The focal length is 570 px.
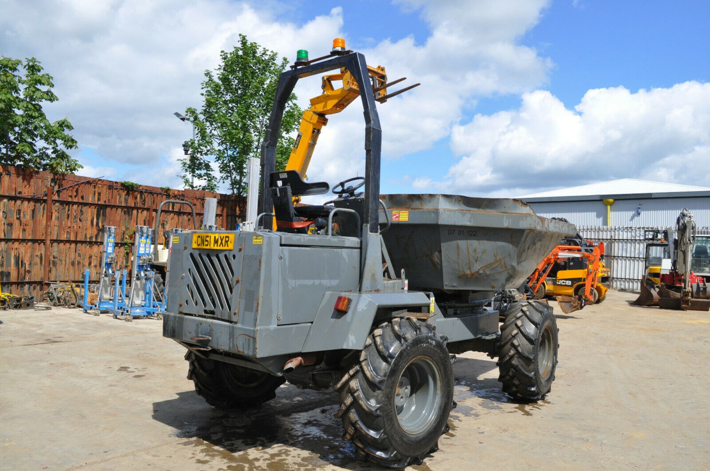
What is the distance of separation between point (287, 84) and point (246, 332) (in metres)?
2.47

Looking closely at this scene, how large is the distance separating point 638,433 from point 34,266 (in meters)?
12.9

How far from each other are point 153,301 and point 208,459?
870 centimetres

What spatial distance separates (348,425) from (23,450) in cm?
258

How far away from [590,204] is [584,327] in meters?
18.7

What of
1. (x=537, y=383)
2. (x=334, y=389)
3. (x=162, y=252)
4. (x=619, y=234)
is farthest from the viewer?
(x=619, y=234)

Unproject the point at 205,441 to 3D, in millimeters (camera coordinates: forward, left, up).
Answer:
(4781, 1255, -1727)

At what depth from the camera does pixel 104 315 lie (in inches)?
487

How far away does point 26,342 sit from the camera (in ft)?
28.9

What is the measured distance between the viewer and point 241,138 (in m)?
18.8

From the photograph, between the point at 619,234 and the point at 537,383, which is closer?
the point at 537,383

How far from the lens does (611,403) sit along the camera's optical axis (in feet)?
20.9

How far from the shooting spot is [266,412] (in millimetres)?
5715

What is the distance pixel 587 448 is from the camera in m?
4.84

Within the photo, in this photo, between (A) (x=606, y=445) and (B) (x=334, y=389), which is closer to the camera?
(B) (x=334, y=389)

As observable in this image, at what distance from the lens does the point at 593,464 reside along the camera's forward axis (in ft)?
14.7

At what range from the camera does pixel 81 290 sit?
13711mm

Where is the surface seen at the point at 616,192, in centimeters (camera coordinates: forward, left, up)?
(3052, -1403, 233)

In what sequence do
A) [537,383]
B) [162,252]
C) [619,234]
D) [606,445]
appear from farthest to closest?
[619,234] > [162,252] > [537,383] > [606,445]

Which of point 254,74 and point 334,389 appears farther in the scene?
point 254,74

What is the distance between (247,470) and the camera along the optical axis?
13.6 ft

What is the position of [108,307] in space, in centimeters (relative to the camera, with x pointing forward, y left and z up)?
(1240, 536, -157)

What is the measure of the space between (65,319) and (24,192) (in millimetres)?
3756
